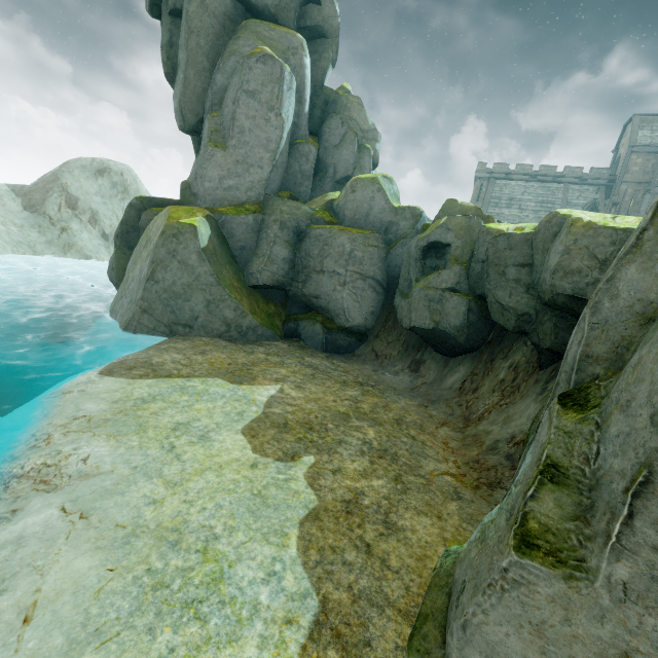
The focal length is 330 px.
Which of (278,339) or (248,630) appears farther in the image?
(278,339)

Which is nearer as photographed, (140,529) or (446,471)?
(140,529)

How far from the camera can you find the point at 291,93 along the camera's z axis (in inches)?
698

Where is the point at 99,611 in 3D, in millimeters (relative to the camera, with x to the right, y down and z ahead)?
(-2548, 3130, 3648)

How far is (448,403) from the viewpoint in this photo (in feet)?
36.1

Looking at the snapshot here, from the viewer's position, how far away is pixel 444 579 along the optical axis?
251cm

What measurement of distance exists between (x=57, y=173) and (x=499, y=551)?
185 ft

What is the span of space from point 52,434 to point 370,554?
6.66 metres

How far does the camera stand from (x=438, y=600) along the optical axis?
243 cm

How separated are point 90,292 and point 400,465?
1612 inches

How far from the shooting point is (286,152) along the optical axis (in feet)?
61.0

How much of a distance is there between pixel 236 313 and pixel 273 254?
352cm

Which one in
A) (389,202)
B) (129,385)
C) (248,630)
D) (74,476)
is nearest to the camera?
(248,630)

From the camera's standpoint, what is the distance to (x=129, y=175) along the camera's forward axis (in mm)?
47719

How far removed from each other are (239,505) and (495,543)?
458 centimetres

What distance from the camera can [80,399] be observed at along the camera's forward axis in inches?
321

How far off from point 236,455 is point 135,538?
7.76 ft

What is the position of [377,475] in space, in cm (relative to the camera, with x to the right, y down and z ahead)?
(104, 312, 700)

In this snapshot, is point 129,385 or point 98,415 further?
point 129,385

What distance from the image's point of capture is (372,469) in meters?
7.18

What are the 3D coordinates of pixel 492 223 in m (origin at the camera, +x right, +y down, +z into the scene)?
(5.81, -3.73, 11.65)

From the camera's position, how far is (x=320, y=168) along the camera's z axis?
2220 centimetres

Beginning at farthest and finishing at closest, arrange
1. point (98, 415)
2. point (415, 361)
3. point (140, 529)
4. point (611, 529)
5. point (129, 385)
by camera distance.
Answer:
point (415, 361) > point (129, 385) > point (98, 415) > point (140, 529) > point (611, 529)
